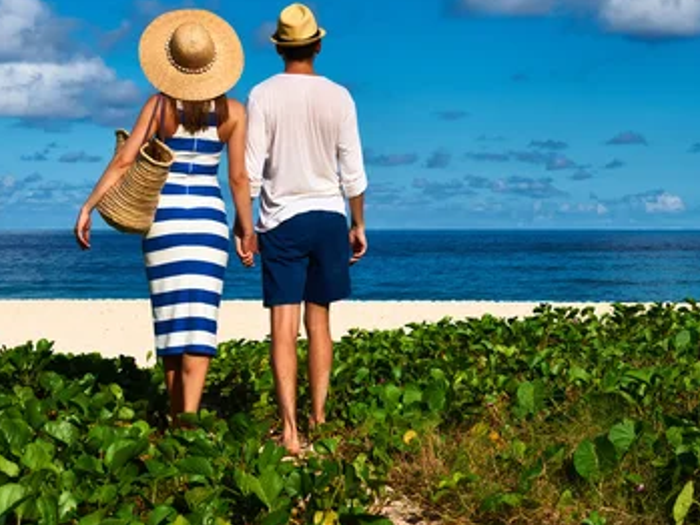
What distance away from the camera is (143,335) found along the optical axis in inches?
679

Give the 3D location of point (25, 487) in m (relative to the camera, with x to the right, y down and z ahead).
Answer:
(-1.15, 0.80, 3.98)

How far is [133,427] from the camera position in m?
5.45

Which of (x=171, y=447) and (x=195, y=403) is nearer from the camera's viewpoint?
(x=171, y=447)

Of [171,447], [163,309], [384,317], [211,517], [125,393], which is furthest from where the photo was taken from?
[384,317]

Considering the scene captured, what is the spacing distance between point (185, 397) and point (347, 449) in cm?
101

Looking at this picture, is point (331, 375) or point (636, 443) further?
point (331, 375)

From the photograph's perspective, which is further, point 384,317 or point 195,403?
point 384,317

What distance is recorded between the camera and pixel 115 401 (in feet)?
21.9

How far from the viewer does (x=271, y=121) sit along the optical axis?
6353 millimetres

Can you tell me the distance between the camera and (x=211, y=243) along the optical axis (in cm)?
631

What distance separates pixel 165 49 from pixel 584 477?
3.37 metres

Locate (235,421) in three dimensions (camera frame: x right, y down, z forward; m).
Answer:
(-0.57, 0.80, 5.52)

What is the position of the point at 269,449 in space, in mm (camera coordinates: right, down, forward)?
(-328, 774, 4539)

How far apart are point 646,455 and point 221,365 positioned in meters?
4.66

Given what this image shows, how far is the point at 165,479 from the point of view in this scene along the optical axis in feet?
16.2

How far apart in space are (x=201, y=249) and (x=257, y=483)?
225 cm

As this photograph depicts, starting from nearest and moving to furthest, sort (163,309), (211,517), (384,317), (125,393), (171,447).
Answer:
(211,517) < (171,447) < (163,309) < (125,393) < (384,317)

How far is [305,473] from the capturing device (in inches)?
175

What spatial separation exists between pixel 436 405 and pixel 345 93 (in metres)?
1.98

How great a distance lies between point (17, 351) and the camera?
797 centimetres

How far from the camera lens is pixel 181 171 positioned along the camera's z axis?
247 inches

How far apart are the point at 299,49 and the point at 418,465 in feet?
8.32
